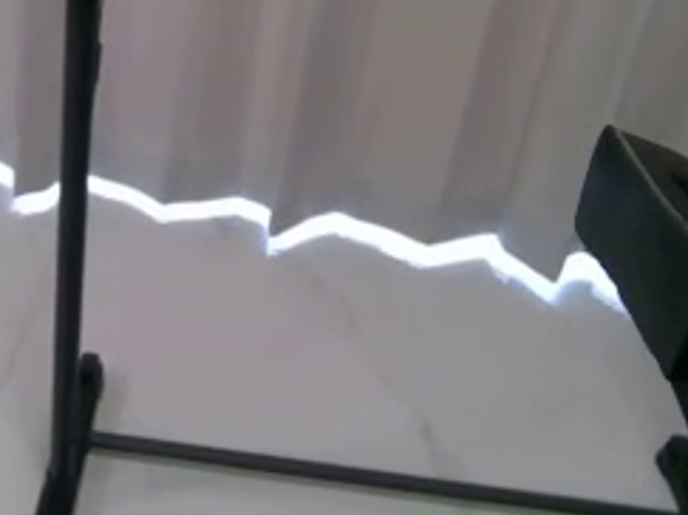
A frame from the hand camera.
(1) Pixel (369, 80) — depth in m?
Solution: 1.39 m
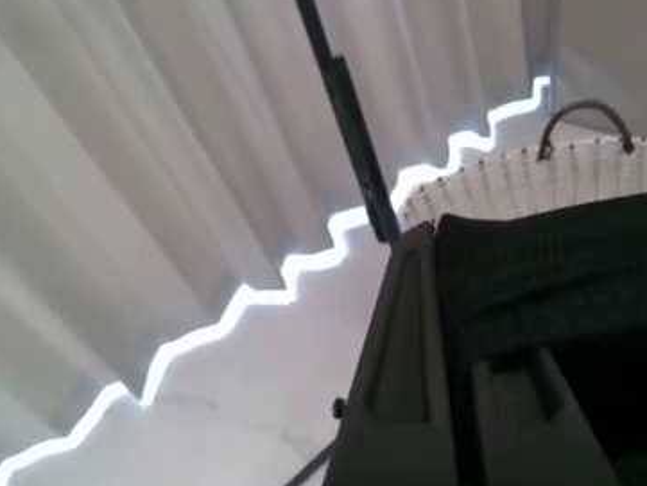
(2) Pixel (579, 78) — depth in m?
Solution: 1.64 m
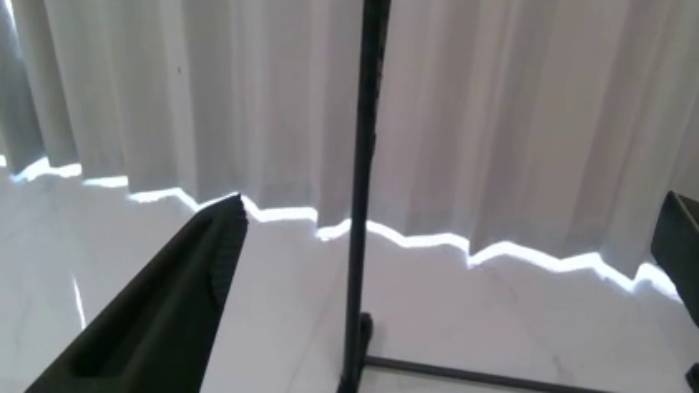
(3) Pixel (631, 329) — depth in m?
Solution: 1.19 m
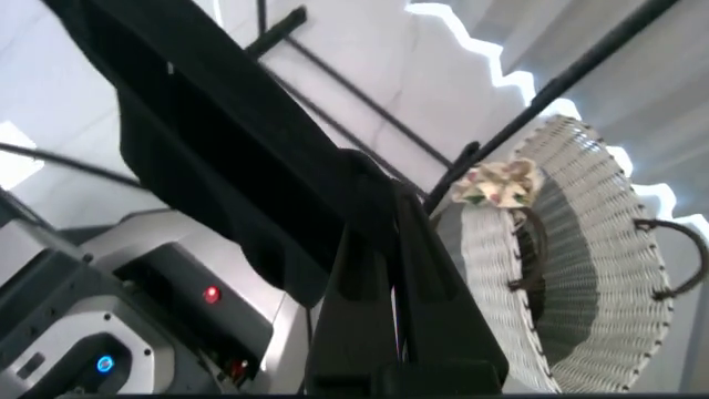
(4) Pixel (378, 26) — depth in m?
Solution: 1.27 m
